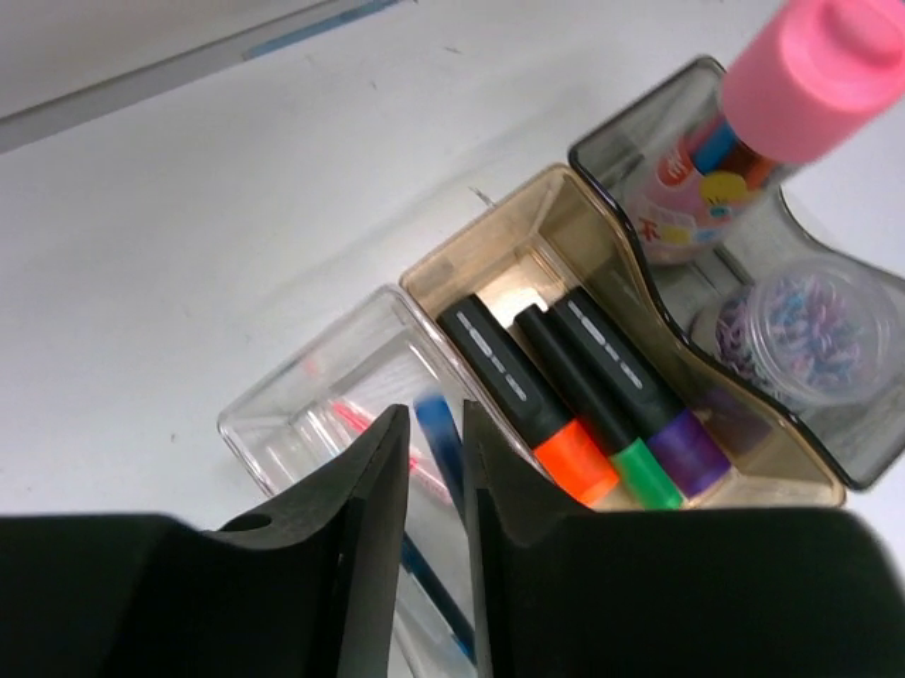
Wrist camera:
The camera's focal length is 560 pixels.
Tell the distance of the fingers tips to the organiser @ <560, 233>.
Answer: 12.5 cm.
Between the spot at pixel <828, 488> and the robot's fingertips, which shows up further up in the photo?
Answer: The robot's fingertips.
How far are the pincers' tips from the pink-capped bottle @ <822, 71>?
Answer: 14.2 cm.
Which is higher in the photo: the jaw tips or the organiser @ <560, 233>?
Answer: The organiser @ <560, 233>.
